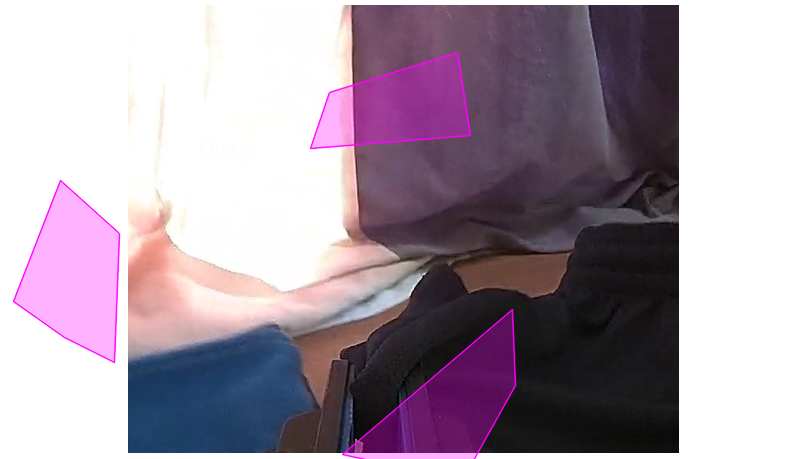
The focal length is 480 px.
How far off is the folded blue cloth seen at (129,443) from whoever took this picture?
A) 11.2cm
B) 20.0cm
B) 20.0cm
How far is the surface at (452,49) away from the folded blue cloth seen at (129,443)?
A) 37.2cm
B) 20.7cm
A) 37.2cm
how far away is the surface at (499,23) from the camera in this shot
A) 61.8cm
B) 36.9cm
B) 36.9cm
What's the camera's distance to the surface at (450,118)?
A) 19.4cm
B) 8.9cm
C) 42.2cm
C) 42.2cm
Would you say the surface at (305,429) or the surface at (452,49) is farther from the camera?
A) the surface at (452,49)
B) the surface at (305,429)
A) the surface at (452,49)
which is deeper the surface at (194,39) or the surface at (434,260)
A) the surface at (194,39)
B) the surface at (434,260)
B) the surface at (434,260)
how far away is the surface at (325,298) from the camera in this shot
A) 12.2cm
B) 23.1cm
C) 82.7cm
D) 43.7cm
D) 43.7cm
